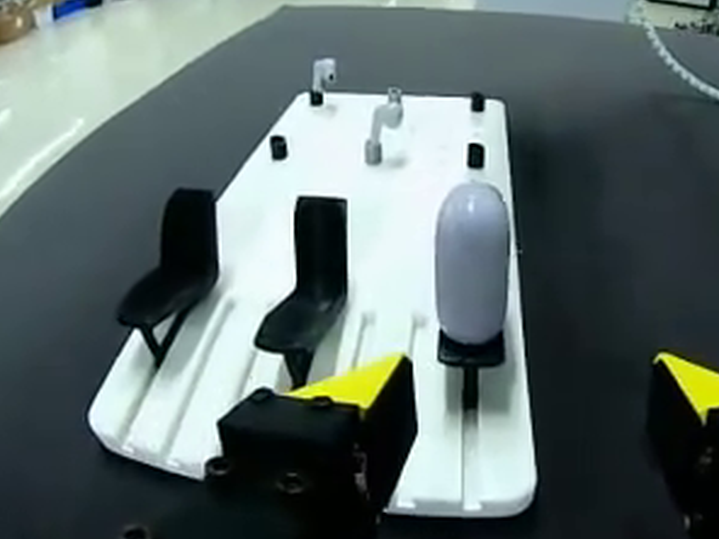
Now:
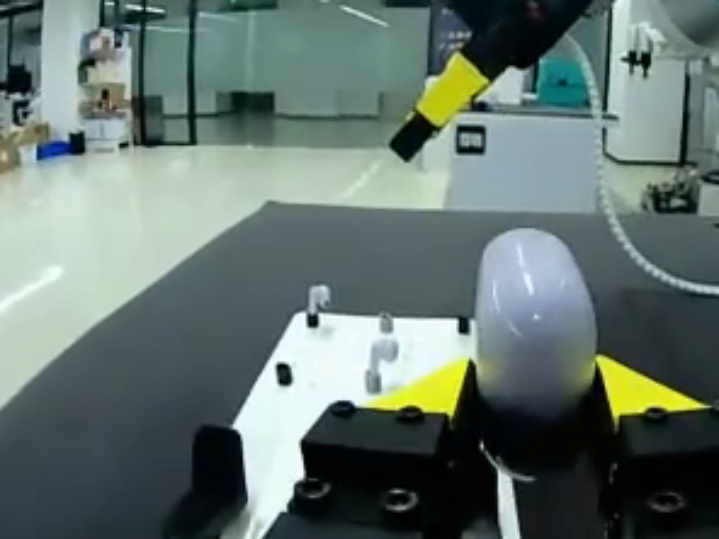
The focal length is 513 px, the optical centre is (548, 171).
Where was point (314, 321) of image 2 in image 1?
[318, 100]
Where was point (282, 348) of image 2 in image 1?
[281, 124]
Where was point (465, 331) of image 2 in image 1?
[480, 109]
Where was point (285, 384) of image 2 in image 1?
[279, 158]
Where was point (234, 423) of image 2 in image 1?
[220, 202]
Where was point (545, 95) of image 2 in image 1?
out of view
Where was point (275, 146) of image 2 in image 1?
out of view
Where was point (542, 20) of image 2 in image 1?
out of view
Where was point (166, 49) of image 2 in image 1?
out of view
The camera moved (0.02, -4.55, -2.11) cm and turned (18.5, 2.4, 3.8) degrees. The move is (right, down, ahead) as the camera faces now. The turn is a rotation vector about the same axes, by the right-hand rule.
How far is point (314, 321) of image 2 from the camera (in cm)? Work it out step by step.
In image 1: (318, 100)
Lens distortion: too large to triangulate
Estimated depth ≈ 35.3 cm
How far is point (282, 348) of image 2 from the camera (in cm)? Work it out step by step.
In image 1: (281, 124)
Lens distortion: too large to triangulate
Estimated depth ≈ 31.8 cm
